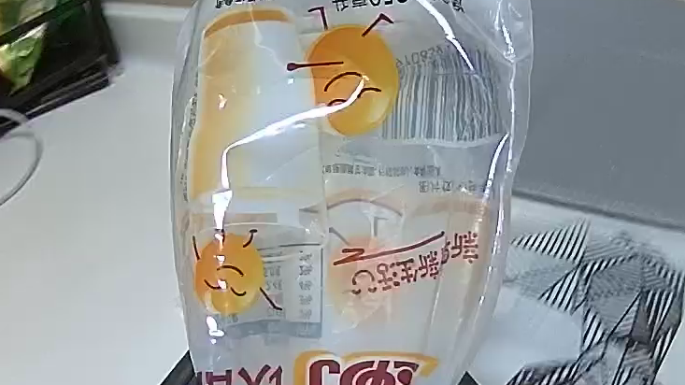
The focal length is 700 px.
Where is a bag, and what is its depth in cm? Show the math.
Position in the image: (352, 78)
Endpoints: (173, 231), (504, 251)
Apparent span = √((504 − 173)² + (251 − 231)²) = 332 px
Real span ≈ 6.5 cm
Distance from the camera = focal length × real span / apparent span = 700 × 6.5 / 332 = 13.7 cm
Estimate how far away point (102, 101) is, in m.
0.611
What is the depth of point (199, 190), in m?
0.137
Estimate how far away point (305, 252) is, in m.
0.130
